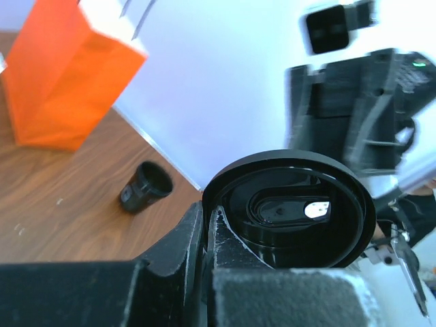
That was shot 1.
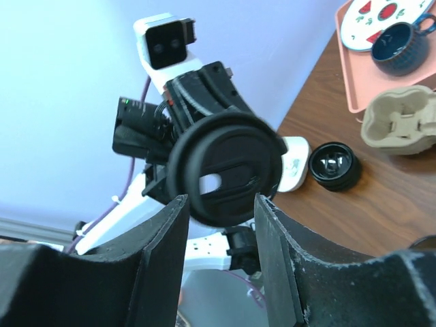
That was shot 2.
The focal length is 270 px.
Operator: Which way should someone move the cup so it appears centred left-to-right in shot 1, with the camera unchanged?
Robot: Right
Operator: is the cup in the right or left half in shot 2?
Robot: Right
